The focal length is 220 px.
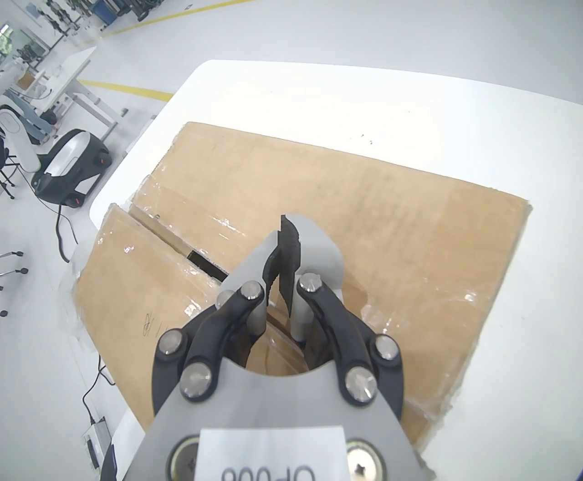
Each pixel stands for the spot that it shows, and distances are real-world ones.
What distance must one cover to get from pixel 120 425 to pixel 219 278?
0.89m

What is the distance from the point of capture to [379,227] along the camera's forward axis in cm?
12.8

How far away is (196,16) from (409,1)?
102.63 inches

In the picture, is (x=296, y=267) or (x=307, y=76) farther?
(x=307, y=76)

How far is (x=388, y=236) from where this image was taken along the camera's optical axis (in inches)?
4.90

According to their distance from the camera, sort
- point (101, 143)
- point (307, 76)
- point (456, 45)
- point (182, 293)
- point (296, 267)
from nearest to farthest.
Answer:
1. point (296, 267)
2. point (182, 293)
3. point (307, 76)
4. point (456, 45)
5. point (101, 143)

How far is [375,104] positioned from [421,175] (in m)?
0.29

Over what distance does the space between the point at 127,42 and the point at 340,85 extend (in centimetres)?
485.9

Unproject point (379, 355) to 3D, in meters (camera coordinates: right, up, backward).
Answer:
(0.029, -0.037, -0.063)

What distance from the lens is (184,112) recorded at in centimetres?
59.2

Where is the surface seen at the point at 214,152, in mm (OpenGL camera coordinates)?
(-66, 77, -212)

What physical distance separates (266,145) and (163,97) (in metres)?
2.48

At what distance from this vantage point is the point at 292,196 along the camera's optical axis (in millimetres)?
160

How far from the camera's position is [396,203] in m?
0.13

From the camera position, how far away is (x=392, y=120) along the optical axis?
331 millimetres

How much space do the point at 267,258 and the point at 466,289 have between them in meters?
0.10

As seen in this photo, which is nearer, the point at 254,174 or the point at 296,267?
the point at 296,267

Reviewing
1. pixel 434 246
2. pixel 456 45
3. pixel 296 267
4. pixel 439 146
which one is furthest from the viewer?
pixel 456 45

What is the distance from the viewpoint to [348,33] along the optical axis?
1.38 meters

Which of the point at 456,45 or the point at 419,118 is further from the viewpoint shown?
the point at 456,45

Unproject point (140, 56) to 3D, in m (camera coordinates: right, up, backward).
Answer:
(-1.920, 2.393, -2.806)

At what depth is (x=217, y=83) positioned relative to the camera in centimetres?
57.8

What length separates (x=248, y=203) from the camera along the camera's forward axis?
17.3 cm
